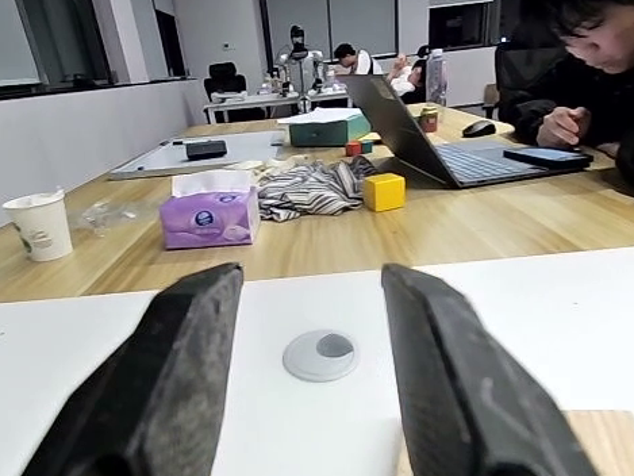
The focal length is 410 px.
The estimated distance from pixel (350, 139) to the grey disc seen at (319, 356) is 83.7 cm.
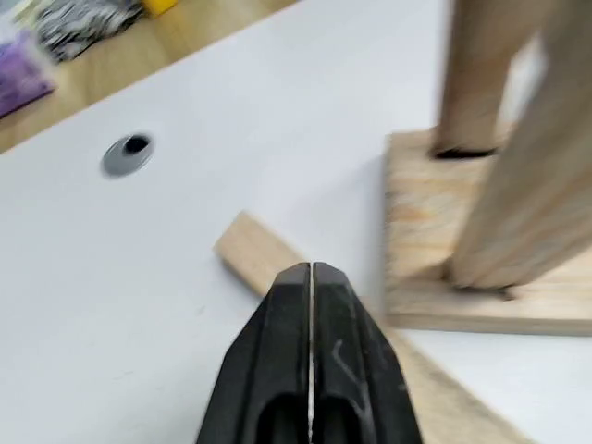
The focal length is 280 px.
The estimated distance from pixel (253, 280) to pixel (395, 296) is 8.3 cm.
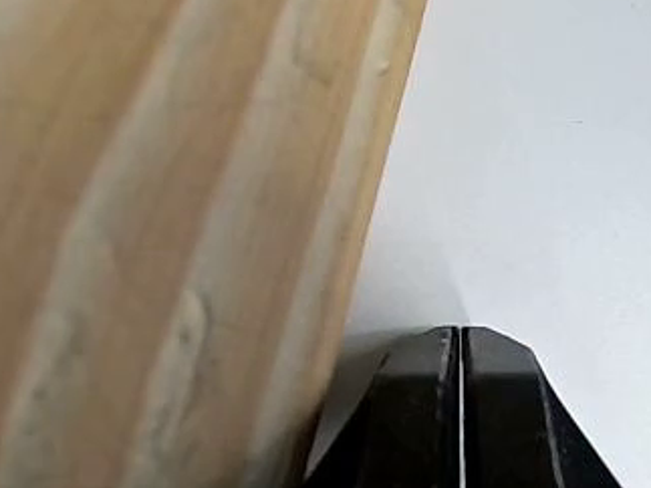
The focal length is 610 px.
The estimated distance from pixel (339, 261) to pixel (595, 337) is 4.5 cm.
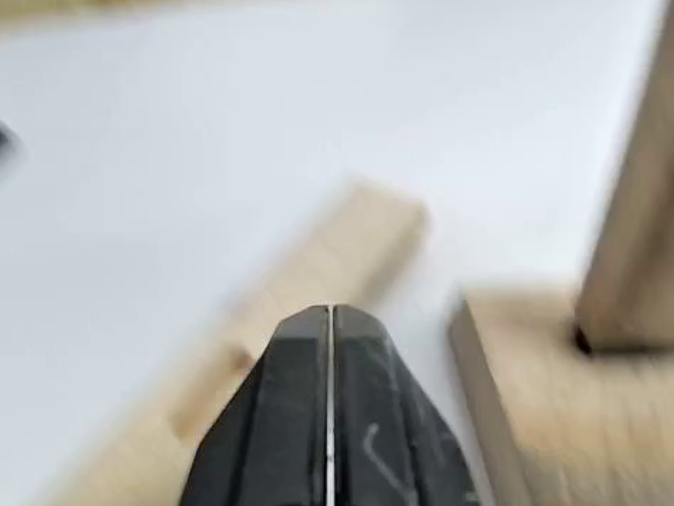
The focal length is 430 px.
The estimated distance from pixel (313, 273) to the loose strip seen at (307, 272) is 0.2 cm.
